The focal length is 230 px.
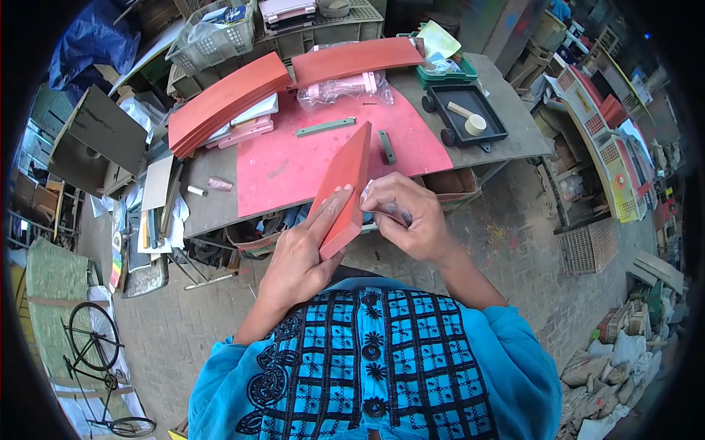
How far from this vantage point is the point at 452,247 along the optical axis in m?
0.245

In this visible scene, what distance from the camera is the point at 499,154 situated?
0.620 metres

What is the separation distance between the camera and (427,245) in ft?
0.771

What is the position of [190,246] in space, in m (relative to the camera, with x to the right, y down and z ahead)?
(-1.079, 0.139, 1.179)

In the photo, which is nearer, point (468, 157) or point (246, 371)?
point (246, 371)

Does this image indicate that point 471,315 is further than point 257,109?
No

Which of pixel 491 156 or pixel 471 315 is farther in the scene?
pixel 491 156

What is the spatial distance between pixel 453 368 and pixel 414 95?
76.7 cm

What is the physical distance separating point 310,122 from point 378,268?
0.867m

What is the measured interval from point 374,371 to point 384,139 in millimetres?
576

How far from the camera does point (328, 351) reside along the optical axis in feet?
0.663

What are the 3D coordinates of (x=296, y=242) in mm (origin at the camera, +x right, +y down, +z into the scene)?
(-63, 18, 234)

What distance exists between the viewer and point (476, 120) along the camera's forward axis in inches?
21.66

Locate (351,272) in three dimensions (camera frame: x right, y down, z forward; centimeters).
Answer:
(-1.0, 12.9, 60.7)

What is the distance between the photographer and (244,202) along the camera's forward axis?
58.2 cm

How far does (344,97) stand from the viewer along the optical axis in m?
0.633

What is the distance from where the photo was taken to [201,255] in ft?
3.623

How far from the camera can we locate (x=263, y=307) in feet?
0.802

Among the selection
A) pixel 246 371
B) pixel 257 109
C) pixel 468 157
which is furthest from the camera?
pixel 468 157

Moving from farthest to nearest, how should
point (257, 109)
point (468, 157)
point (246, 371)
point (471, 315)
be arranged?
point (468, 157) > point (257, 109) > point (471, 315) > point (246, 371)

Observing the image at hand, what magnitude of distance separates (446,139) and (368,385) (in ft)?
2.116

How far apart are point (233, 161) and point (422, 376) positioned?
72.1 cm

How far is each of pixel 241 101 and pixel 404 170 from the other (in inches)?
19.69
